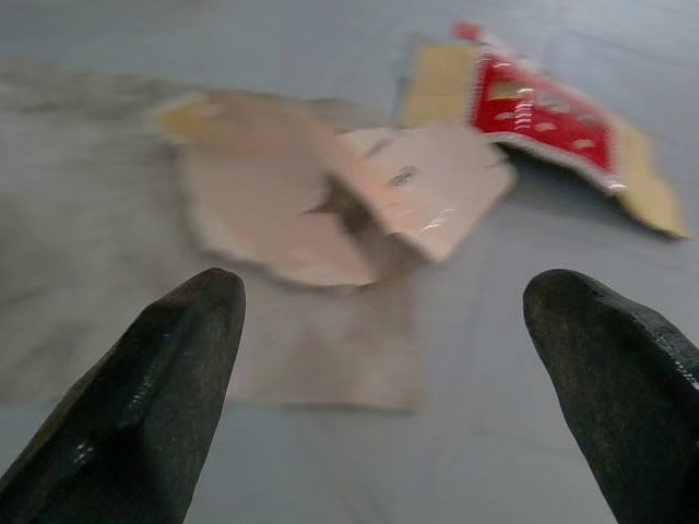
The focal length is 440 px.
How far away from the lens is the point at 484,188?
208mm

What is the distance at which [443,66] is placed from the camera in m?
0.248

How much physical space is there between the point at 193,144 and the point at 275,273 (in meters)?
0.073

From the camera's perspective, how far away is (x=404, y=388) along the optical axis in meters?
0.144

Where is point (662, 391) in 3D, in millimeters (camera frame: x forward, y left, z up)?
(61, -44, -19)

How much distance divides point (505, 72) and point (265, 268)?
0.179m

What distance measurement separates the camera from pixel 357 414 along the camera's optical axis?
0.449 ft

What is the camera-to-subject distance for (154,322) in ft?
0.228

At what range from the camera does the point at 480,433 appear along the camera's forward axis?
0.448 feet

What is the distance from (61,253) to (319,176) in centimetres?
10.1

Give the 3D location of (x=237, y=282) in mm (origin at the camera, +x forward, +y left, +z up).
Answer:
(99, 25, -6)

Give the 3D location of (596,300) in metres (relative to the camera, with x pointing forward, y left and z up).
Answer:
(0.079, -0.044, -0.008)

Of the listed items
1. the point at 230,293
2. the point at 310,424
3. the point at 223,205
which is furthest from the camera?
the point at 223,205

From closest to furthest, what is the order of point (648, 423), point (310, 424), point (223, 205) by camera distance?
1. point (648, 423)
2. point (310, 424)
3. point (223, 205)

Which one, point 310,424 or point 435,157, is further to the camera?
point 435,157

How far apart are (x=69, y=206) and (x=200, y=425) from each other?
0.401 feet

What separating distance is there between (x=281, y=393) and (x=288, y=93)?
0.155 metres

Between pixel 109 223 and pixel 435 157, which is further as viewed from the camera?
pixel 435 157

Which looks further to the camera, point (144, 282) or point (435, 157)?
point (435, 157)

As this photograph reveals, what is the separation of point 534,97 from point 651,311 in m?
0.189

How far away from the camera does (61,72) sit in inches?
7.82

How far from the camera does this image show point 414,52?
279 mm

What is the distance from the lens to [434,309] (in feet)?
0.545
